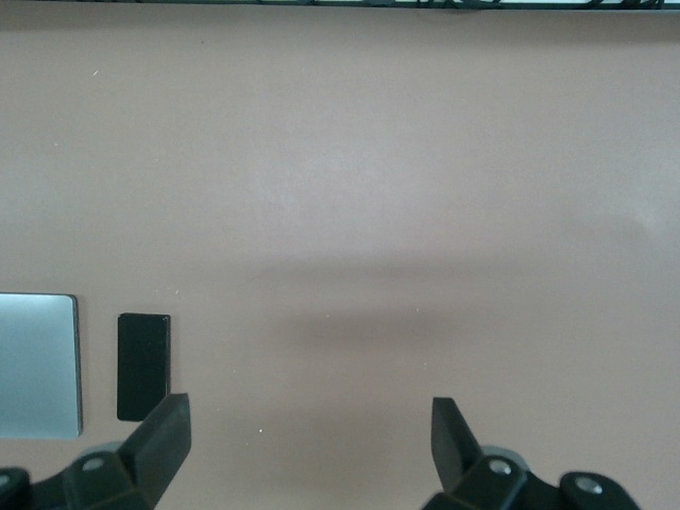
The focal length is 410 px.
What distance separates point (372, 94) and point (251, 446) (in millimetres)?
529

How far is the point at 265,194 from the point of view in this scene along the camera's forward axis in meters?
0.564

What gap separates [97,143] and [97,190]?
6.3cm

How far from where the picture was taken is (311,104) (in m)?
0.551

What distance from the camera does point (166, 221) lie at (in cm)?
56.8

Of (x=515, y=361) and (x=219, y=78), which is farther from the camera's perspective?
(x=515, y=361)

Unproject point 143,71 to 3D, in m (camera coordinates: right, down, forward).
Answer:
(-0.267, -0.248, 0.547)

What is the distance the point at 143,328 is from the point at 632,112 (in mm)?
733

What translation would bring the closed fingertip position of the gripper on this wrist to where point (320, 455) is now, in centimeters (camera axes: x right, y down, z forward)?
(-2.2, 23.2, 43.6)

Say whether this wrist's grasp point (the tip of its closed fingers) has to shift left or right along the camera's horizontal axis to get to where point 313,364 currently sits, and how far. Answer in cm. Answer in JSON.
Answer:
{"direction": "left", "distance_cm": 3.0}

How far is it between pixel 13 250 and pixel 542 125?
0.752 metres

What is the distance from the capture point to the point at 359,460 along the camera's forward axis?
601mm

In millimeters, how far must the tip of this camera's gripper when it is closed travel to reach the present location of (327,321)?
419

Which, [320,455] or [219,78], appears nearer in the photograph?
[219,78]

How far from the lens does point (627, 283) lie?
574 millimetres

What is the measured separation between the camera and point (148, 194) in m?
0.564

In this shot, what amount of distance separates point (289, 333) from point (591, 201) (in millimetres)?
458

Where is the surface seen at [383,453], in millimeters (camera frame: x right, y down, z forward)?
(59, 288, 600)

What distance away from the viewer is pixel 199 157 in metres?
0.559

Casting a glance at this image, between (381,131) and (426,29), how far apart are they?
145 millimetres

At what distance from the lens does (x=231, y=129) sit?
555 mm

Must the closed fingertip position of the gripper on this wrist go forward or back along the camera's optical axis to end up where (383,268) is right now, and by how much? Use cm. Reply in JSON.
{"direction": "forward", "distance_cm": 41.0}

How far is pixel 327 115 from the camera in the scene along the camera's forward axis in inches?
21.75

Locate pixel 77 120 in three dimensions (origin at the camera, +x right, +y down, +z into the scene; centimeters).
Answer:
(-36.1, -18.5, 55.4)

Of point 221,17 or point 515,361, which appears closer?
point 221,17
